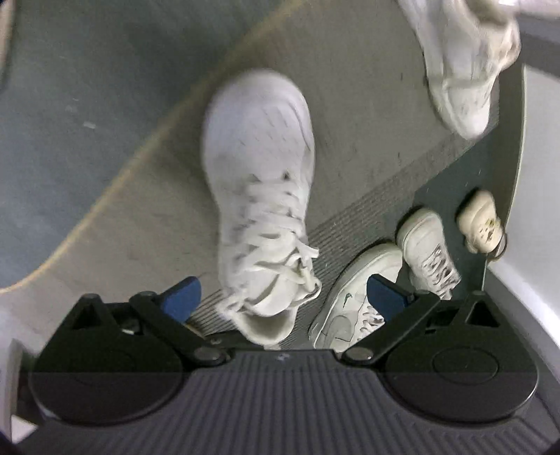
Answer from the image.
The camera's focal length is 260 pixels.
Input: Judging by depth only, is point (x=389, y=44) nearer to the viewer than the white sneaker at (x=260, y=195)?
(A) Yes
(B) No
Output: (B) No
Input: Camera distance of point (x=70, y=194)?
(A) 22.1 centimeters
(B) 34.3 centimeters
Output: (A) 22.1 centimeters
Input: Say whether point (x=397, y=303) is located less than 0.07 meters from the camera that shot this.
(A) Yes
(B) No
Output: (B) No
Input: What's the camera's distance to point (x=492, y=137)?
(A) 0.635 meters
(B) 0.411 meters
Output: (B) 0.411 meters
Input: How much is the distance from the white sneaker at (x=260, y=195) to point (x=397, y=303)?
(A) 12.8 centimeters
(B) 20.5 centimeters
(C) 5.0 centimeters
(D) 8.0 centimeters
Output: (A) 12.8 centimeters
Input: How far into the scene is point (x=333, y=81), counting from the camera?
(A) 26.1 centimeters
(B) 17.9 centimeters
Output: (A) 26.1 centimeters
